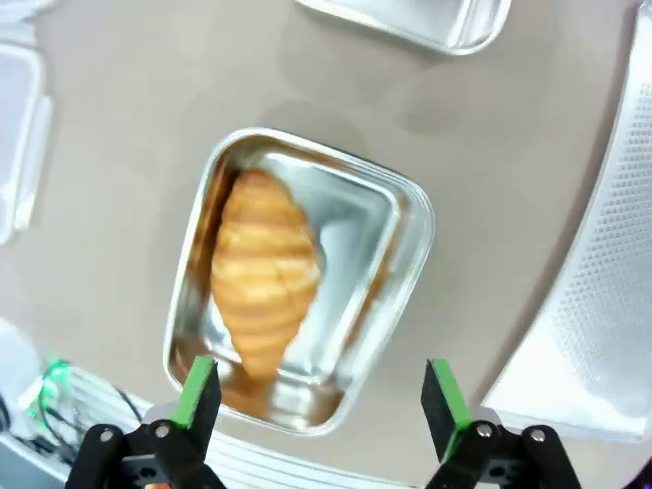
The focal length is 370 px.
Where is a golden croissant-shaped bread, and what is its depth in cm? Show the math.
Location: (263, 270)
Edges: (212, 264), (317, 286)
Apparent size = sqrt((317 - 212)^2 + (286 - 264)^2) = 107 px
Actual size: about 6.8 cm
Distance from the camera = focal length * actual size / apparent size = 370 * 6.8 / 107 = 23.5 cm
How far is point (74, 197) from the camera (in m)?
0.249
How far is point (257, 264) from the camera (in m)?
0.215
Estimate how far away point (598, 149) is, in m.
0.221
